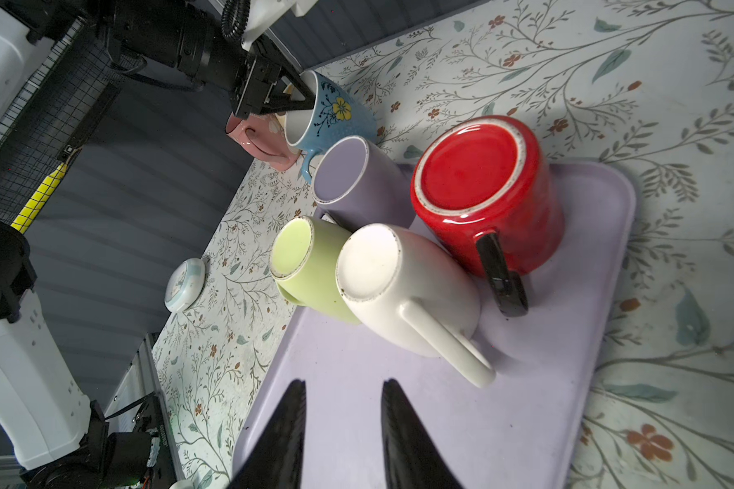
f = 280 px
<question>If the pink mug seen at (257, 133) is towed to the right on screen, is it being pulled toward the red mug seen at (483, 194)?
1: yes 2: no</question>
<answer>1</answer>
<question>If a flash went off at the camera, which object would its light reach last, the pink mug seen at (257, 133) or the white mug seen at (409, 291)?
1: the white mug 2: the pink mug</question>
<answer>2</answer>
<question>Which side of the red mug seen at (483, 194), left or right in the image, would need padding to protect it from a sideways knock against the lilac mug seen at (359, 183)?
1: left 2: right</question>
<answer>1</answer>
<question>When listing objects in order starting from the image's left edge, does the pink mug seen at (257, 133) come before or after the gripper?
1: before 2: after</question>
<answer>1</answer>
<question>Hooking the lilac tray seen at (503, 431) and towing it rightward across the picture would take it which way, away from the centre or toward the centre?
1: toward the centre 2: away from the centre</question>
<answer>2</answer>
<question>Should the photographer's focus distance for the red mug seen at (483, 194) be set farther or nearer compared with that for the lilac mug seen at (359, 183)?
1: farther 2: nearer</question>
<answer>2</answer>
